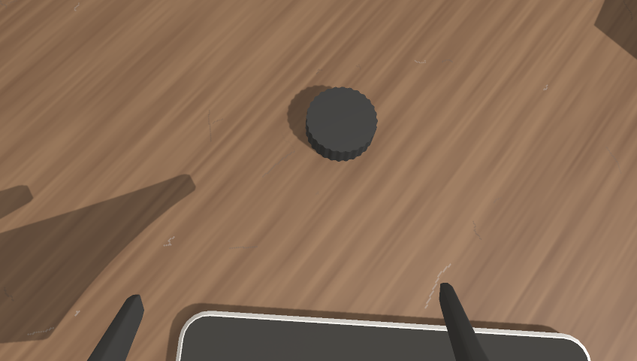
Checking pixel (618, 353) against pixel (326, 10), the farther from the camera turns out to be pixel (326, 10).
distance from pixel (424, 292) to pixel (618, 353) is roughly 3.2 in
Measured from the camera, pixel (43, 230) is 8.0 in away.
